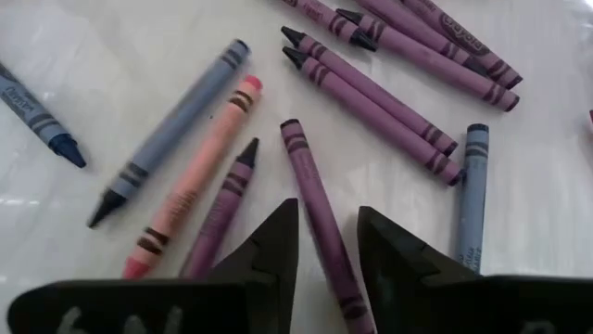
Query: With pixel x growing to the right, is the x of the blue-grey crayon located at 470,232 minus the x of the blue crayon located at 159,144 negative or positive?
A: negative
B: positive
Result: B
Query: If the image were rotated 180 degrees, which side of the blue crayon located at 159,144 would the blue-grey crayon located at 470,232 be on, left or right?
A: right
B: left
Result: B
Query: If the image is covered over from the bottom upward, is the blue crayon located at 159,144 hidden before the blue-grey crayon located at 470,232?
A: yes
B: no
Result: B
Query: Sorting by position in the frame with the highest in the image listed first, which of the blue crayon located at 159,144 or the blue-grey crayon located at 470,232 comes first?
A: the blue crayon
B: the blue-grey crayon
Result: A
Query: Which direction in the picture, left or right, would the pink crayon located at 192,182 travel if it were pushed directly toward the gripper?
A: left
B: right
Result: B
